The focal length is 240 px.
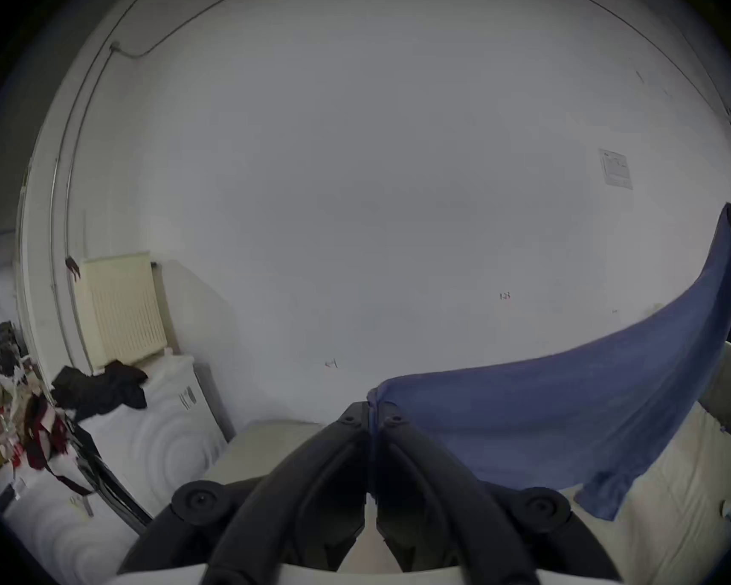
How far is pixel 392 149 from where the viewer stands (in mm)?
685

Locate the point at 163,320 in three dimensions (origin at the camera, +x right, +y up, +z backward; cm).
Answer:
(-98.3, -12.2, -90.7)

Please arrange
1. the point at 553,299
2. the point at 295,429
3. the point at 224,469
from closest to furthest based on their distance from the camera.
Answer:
the point at 224,469, the point at 553,299, the point at 295,429

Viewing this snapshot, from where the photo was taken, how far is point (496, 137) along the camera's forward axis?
2.070 ft

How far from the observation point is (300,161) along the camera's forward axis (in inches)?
28.46

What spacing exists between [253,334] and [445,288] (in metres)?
0.718

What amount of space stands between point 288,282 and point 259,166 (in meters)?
0.437

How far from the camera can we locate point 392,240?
73.9 cm

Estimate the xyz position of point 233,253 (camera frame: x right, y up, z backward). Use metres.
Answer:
(-0.487, 0.148, -0.810)

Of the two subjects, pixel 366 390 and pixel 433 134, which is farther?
pixel 366 390

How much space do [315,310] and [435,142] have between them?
686 mm

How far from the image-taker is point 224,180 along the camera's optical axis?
0.763m

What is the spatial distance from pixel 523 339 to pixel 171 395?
1318 millimetres

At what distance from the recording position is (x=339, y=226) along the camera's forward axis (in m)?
0.750

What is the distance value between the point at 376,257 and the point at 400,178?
26.3 centimetres

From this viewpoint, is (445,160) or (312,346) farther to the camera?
(312,346)

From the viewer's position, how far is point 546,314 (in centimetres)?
71.7

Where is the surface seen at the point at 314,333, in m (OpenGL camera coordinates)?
(-0.181, -0.144, -0.828)

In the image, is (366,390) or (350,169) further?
(366,390)

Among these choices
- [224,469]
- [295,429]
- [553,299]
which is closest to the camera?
[224,469]

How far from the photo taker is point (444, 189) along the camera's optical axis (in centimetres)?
69.0

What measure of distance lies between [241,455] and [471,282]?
1.012 m

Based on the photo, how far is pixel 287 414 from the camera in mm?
913
